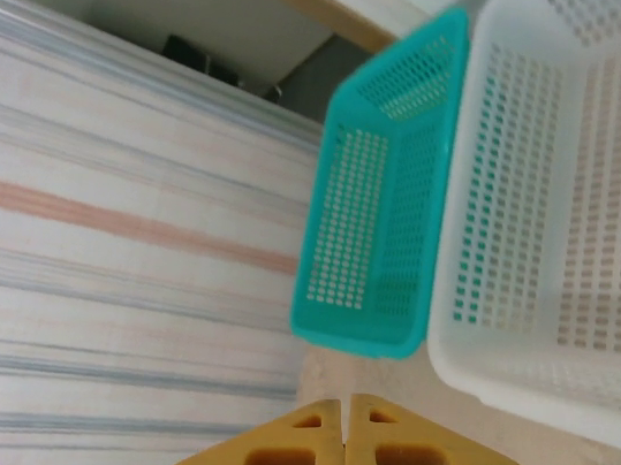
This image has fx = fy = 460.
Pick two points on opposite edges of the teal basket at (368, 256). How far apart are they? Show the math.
Physical size ≈ 35.3 cm
Edges: (354, 352), (401, 41)
Apparent size = √((401 − 354)² + (352 − 41)²) = 315 px
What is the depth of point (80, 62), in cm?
66.9
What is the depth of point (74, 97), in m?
0.664
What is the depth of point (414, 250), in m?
0.572
